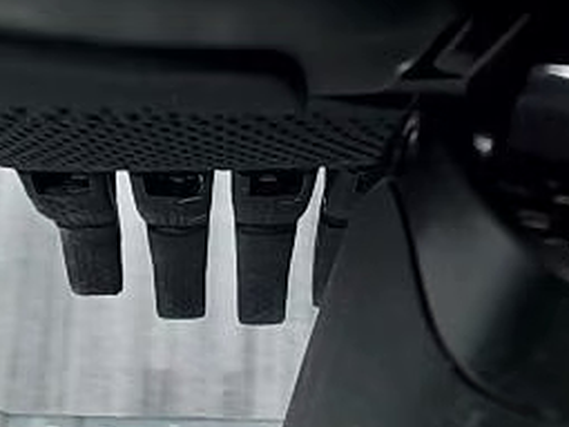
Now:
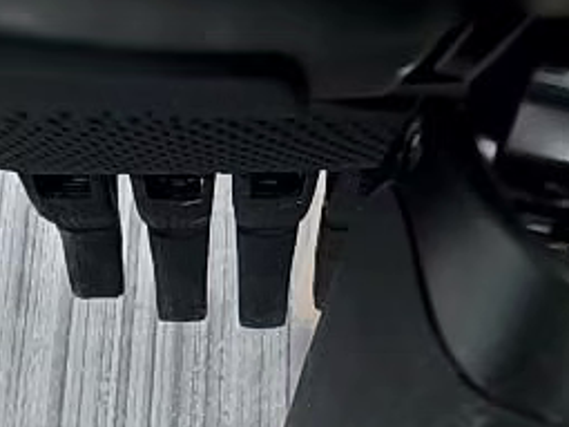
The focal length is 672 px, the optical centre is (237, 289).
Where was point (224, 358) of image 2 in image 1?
hidden
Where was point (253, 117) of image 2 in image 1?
on the gripper
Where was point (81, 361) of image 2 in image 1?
hidden
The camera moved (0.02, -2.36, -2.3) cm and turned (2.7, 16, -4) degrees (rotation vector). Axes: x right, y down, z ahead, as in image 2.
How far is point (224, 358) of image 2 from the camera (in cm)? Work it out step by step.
Same point in image 1: hidden, so can't triangulate
Depth by eye: about 56.8 cm
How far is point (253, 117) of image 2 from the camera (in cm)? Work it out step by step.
Same point in image 1: it moves with the camera, so can't triangulate
Depth by eye: about 7.1 cm
